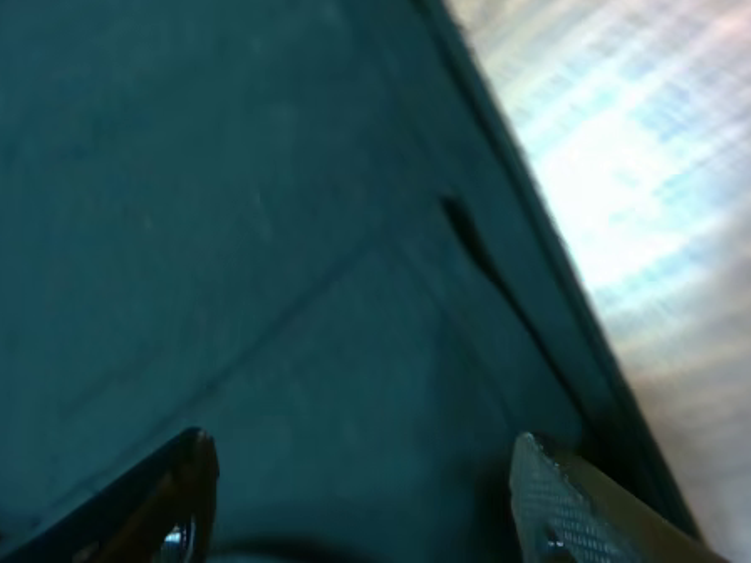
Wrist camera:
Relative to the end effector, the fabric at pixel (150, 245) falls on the left.
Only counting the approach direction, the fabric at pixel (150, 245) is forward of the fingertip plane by 13.7 cm.
